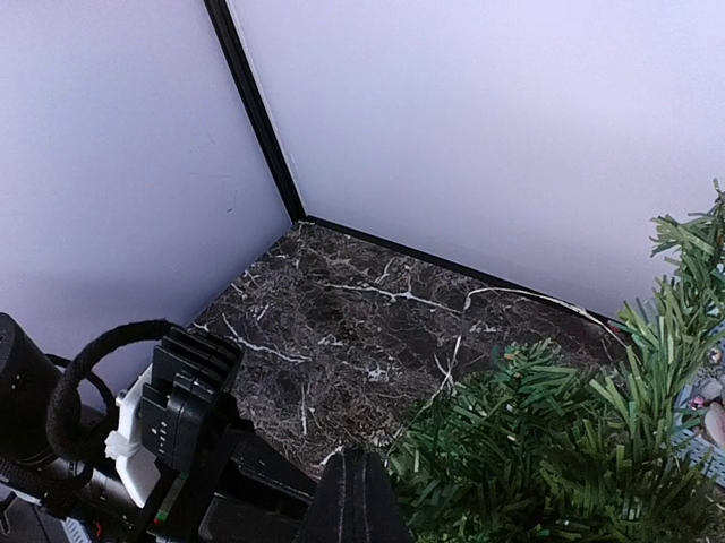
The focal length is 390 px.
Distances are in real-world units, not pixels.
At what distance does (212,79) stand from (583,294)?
2.590 feet

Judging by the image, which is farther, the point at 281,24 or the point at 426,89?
the point at 281,24

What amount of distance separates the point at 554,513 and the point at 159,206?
755mm

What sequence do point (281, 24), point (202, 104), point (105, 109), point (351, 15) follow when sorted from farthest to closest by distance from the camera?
point (202, 104) → point (281, 24) → point (105, 109) → point (351, 15)

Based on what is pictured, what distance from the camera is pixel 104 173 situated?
0.567m

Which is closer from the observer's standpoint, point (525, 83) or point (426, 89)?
point (525, 83)

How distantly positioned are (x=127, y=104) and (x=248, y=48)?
26.4 centimetres

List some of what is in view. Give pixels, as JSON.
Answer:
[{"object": "wire", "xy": [521, 291]}]

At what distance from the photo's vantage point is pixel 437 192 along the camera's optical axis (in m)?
0.637

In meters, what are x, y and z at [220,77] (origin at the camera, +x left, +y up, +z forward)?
(0.264, 0.392, 0.683)

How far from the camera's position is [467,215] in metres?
0.628

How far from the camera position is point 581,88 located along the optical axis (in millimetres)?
367

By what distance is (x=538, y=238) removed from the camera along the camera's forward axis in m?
0.559

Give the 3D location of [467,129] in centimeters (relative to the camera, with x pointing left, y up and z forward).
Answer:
(-16.6, 20.5, 51.6)

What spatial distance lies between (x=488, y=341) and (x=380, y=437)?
0.730ft

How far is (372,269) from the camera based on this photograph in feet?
2.429

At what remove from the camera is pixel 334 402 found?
562 millimetres

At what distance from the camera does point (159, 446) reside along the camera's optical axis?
0.111 meters
